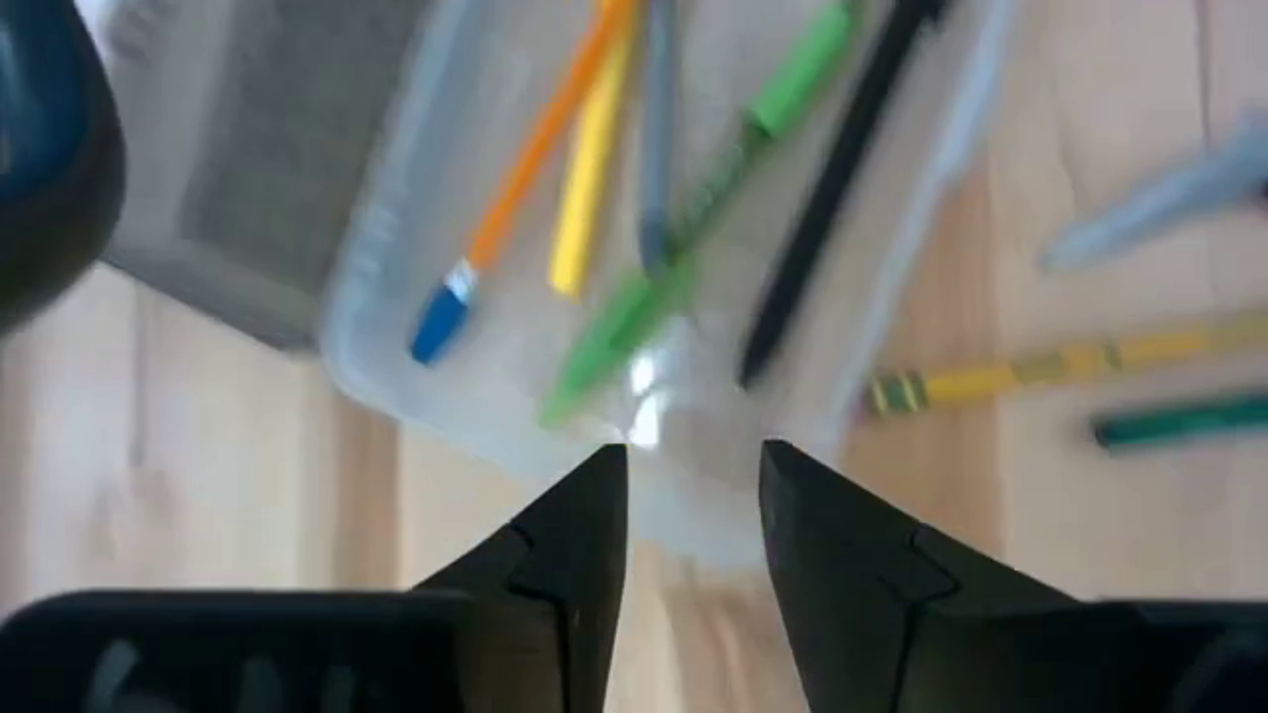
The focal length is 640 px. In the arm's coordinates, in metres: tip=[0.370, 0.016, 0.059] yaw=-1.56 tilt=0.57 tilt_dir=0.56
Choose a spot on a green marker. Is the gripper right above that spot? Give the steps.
Green marker: pixel (654, 296)
Spot straight below the gripper: (757, 463)
Gap right in the picture ≈ -0.025 m
Gap up in the picture ≈ 0.044 m
Picture right, in the arm's axes = (cos(yaw), sin(yaw)) = (cos(-1.56), sin(-1.56)) = (0.011, -1.000)
Picture up, in the arm's axes = (-sin(yaw), cos(yaw)) = (1.000, 0.011)
Move = gap right * picture right + gap up * picture up = -0.025 * (0.011, -1.000) + 0.044 * (1.000, 0.011) = (0.044, 0.025) m
New position = tip + move = (0.370, 0.016) + (0.044, 0.025) = (0.414, 0.041) m
Length of the move = sqrt(0.044^2 + 0.025^2) = 0.051 m
Lined up (within 0.02 m)? 0.051 >= 0.02, so no
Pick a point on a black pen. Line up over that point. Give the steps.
Black pen: pixel (886, 70)
Spot straight below the gripper: (757, 463)
Gap right in the picture ≈ 0.037 m
Gap up in the picture ≈ 0.097 m
Picture right, in the arm's axes = (cos(yaw), sin(yaw)) = (cos(-1.56), sin(-1.56)) = (0.011, -1.000)
Picture up, in the arm's axes = (-sin(yaw), cos(yaw)) = (1.000, 0.011)
Move = gap right * picture right + gap up * picture up = 0.037 * (0.011, -1.000) + 0.097 * (1.000, 0.011) = (0.097, -0.036) m
New position = tip + move = (0.370, 0.016) + (0.097, -0.036) = (0.467, -0.020) m
Length of the move = sqrt(0.097^2 + (-0.036)^2) = 0.103 m
Already lined up (within 0.02 m)? 0.103 >= 0.02, so no
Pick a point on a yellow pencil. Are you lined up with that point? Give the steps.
Yellow pencil: pixel (601, 111)
Spot straight below the gripper: (757, 463)
Gap right in the picture ≈ -0.037 m
Gap up in the picture ≈ 0.096 m
Picture right, in the arm's axes = (cos(yaw), sin(yaw)) = (cos(-1.56), sin(-1.56)) = (0.011, -1.000)
Picture up, in the arm's axes = (-sin(yaw), cos(yaw)) = (1.000, 0.011)
Move = gap right * picture right + gap up * picture up = -0.037 * (0.011, -1.000) + 0.096 * (1.000, 0.011) = (0.096, 0.038) m
New position = tip + move = (0.370, 0.016) + (0.096, 0.038) = (0.466, 0.054) m
Length of the move = sqrt(0.096^2 + 0.038^2) = 0.103 m
Lined up (within 0.02 m)? 0.103 >= 0.02, so no
